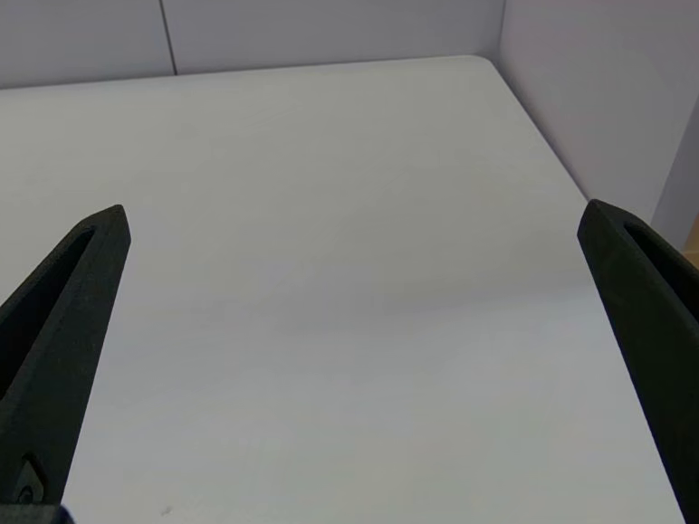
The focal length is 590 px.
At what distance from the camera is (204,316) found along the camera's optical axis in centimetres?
37.2

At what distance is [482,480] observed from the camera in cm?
28.5

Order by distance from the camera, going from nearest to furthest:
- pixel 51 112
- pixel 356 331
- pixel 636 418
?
pixel 636 418, pixel 356 331, pixel 51 112

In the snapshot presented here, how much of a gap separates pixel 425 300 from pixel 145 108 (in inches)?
16.25

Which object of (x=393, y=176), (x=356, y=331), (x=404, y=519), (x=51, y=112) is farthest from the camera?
(x=51, y=112)

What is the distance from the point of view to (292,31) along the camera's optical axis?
68.0 cm

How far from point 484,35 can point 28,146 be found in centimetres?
52.6

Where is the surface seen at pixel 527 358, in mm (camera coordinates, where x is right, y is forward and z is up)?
(100, 342, -55)

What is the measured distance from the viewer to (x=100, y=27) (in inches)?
25.40

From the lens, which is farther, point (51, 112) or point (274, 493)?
point (51, 112)

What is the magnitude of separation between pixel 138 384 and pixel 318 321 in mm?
113

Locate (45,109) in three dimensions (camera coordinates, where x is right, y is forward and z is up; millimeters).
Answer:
(-344, 628, 172)

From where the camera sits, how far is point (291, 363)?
0.341 metres

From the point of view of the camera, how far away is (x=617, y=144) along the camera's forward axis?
42.7cm

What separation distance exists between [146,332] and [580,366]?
25.7 cm

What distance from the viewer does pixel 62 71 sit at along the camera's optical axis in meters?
0.673

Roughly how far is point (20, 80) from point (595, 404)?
70.4 cm

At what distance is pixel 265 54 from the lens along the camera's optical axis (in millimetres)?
695

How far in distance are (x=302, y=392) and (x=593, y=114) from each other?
1.037 ft

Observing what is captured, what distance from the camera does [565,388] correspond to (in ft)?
1.067

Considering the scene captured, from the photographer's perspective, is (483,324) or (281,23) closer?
(483,324)

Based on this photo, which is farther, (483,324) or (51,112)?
(51,112)

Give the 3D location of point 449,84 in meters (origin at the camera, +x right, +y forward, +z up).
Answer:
(0.107, 0.639, 0.192)
